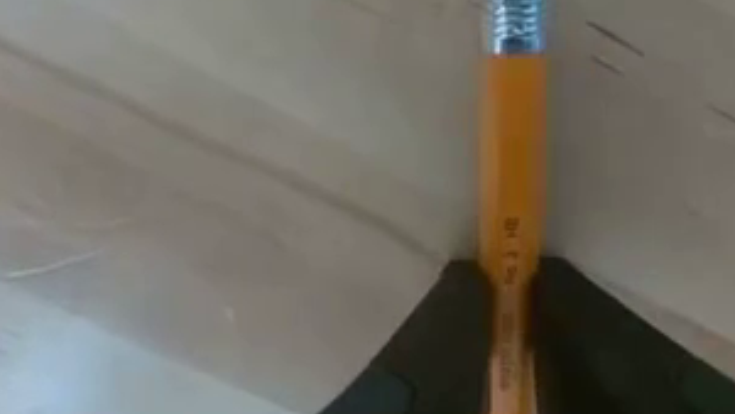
From the viewpoint of this photo, point x=126, y=135 is 10.0 cm away.
The estimated depth of point x=613, y=113 from the camera is 9.2 cm.
Point x=99, y=82 appears at a camera distance of 9.7 cm.
